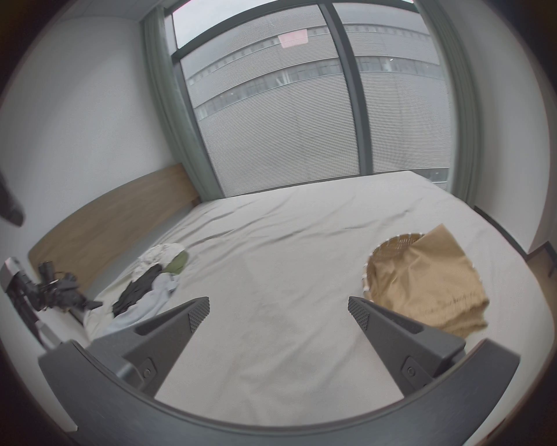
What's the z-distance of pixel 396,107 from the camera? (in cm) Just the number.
73.2
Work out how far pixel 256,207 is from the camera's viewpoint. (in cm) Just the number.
94.4
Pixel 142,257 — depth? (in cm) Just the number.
61.4
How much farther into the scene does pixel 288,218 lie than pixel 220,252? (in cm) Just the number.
10.0
